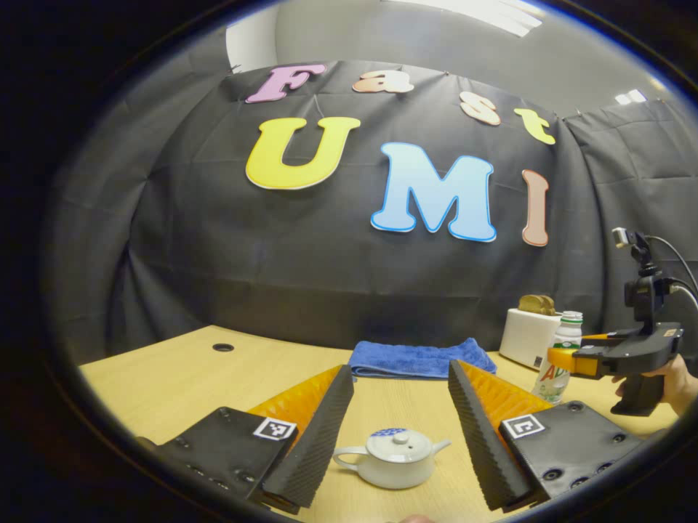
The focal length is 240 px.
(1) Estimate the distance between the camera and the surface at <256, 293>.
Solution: The surface at <256, 293> sits about 66.0 cm away.
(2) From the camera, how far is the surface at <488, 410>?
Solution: Estimated at 6.9 cm.
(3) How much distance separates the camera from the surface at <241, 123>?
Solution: 73.4 cm from the camera.
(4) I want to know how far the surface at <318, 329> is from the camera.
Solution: Approximately 64.0 cm.
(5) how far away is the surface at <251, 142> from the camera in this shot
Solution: Roughly 71.2 cm.
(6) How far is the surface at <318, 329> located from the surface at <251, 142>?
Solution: Just about 78.1 cm.
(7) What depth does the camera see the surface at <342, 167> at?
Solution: 68.0 cm, roughly.
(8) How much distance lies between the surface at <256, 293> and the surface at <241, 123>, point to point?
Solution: Close to 77.5 cm.
